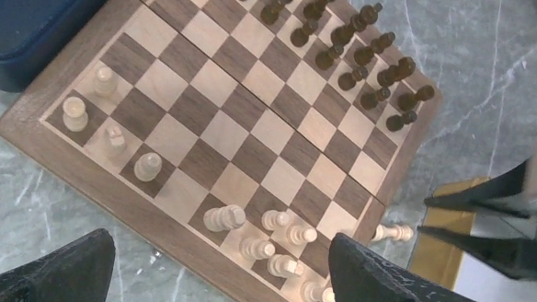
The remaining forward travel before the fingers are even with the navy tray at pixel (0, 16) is 20.2 cm.
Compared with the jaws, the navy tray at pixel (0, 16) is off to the left.
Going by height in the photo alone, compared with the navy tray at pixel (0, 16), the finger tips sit lower.
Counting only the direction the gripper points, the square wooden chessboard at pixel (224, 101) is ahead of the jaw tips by 17.6 cm.
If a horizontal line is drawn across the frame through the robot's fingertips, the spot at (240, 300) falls below it.
